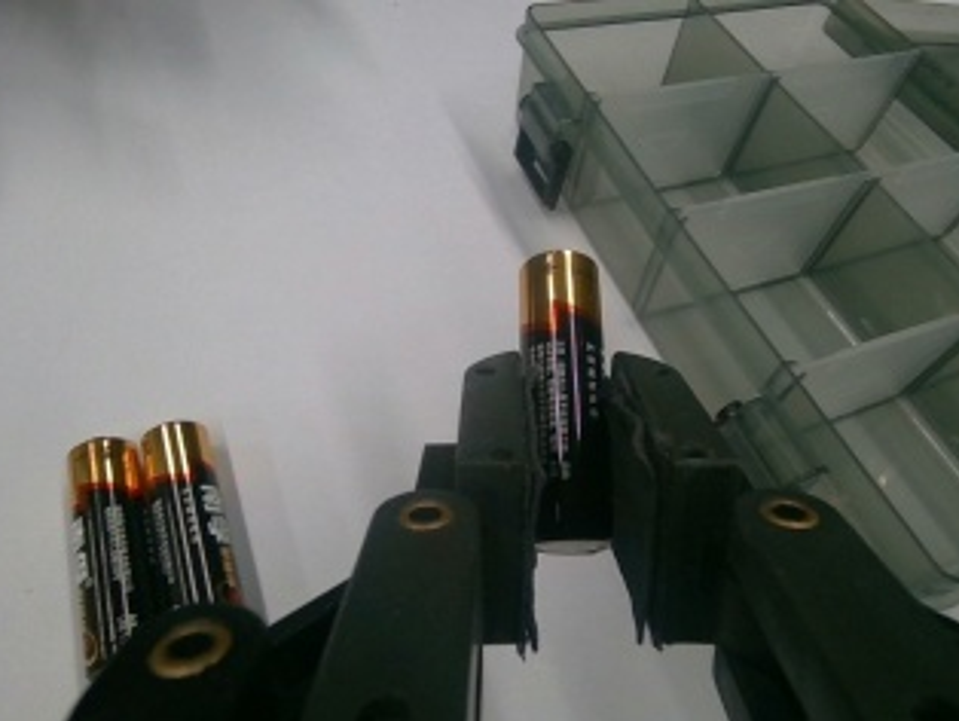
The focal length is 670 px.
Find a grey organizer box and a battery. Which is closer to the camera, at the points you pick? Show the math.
Grey organizer box: at (853, 175), depth ≈ 17.9 cm
Battery: at (560, 334), depth ≈ 9.3 cm
Comparison: 9.3 < 17.9
Closer to the camera: battery
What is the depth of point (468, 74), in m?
0.26
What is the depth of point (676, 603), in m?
0.07
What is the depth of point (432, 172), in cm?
22.6
